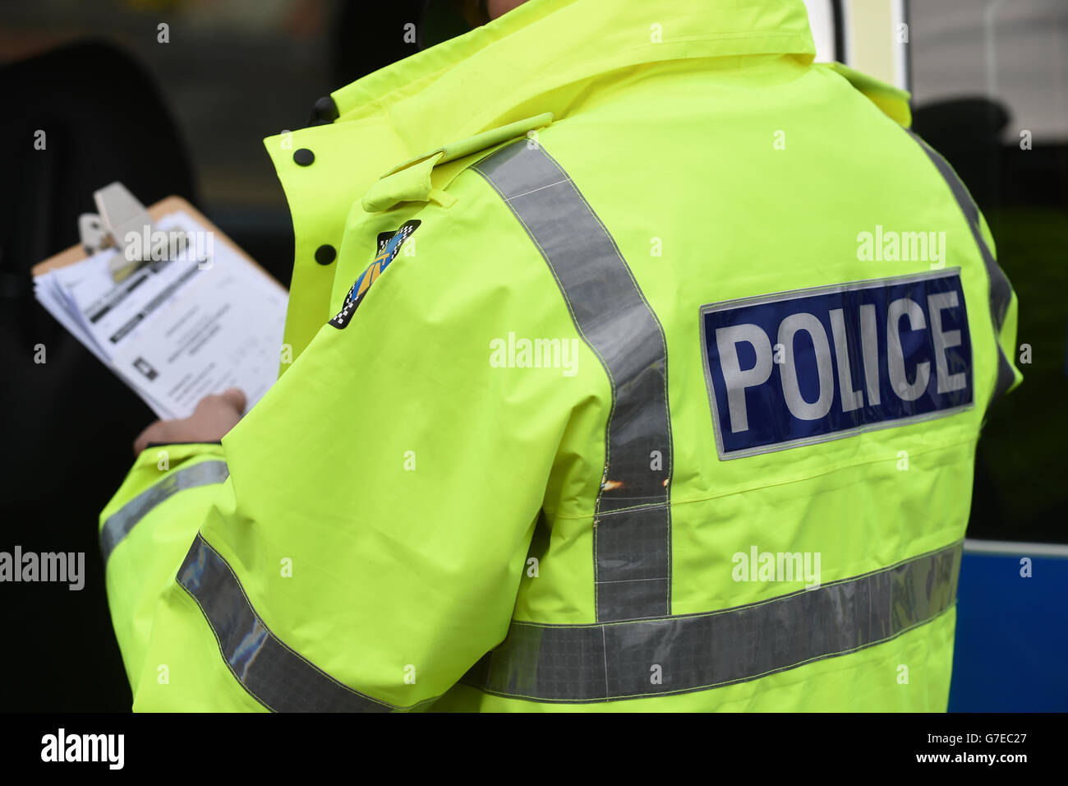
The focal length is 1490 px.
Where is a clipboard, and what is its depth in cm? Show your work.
Pixel: (163, 294)
Opposite edges: (75, 245), (277, 377)
Apparent span = √((277 - 75)² + (377 - 245)²) = 241 px
Real span ≈ 23.3 cm
Depth = focal length × real span / apparent span = 1490 × 23.3 / 241 = 144.1 cm
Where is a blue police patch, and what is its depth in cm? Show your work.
Pixel: (835, 360)
Opposite edges: (709, 386), (968, 333)
Apparent span = √((968 - 709)² + (386 - 333)²) = 264 px
Real span ≈ 18.5 cm
Depth = focal length × real span / apparent span = 1490 × 18.5 / 264 = 104.4 cm
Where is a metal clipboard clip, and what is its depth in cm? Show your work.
Pixel: (125, 232)
Opposite edges: (82, 213), (173, 258)
Apparent span = √((173 - 82)² + (258 - 213)²) = 102 px
Real span ≈ 10.0 cm
Depth = focal length × real span / apparent span = 1490 × 10.0 / 102 = 146.1 cm
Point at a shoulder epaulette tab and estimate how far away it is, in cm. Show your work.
Pixel: (424, 164)
Opposite edges: (364, 206), (550, 113)
Apparent span = √((550 - 364)² + (206 - 113)²) = 208 px
Real span ≈ 13.8 cm
Depth = focal length × real span / apparent span = 1490 × 13.8 / 208 = 98.9 cm
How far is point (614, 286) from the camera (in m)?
0.955
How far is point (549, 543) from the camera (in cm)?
98.4
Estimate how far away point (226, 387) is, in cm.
143.2
